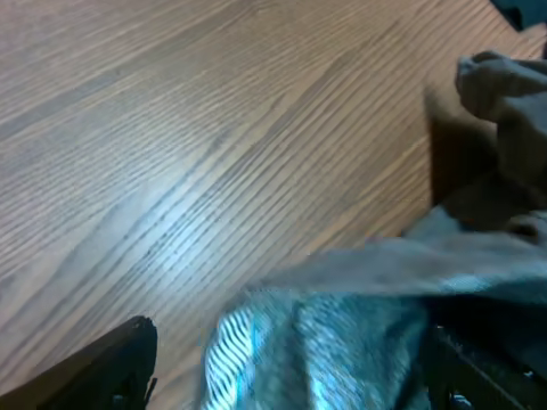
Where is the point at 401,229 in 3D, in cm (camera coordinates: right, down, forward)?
(12.6, 2.4, 35.7)

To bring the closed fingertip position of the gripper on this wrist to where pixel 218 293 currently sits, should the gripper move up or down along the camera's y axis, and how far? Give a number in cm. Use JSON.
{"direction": "down", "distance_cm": 3.5}

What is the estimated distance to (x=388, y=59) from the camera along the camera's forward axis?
40.6 cm

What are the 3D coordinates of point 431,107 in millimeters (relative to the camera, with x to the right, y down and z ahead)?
(178, -110, 408)

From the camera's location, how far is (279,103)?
13.73 inches

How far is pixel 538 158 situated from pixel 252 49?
27.1cm

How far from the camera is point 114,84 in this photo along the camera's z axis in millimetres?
306

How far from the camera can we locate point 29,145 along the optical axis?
27.6 cm

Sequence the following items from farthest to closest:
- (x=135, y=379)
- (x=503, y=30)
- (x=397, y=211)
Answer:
(x=503, y=30) → (x=397, y=211) → (x=135, y=379)

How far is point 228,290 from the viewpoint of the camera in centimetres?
29.3

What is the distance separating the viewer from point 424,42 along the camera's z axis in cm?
43.1

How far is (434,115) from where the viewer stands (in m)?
0.41

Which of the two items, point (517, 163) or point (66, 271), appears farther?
point (517, 163)

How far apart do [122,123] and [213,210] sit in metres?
0.10

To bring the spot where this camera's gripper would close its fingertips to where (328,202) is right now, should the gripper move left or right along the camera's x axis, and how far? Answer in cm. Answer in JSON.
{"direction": "right", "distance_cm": 4.7}

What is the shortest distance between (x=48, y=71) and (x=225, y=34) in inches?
5.94

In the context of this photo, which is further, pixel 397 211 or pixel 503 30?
pixel 503 30

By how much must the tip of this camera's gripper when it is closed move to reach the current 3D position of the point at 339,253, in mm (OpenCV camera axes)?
(55, 9, 234)

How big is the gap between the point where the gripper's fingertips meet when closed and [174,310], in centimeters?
20.4

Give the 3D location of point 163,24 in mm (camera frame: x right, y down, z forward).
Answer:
(-97, -160, 332)

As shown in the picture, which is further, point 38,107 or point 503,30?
point 503,30

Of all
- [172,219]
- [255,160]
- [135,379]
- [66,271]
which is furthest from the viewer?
[255,160]

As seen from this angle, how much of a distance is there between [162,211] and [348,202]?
16.5 centimetres

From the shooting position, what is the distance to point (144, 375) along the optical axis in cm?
9.3

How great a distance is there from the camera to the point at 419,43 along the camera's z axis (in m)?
0.43

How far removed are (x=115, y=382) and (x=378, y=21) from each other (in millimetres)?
445

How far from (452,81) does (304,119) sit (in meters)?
0.21
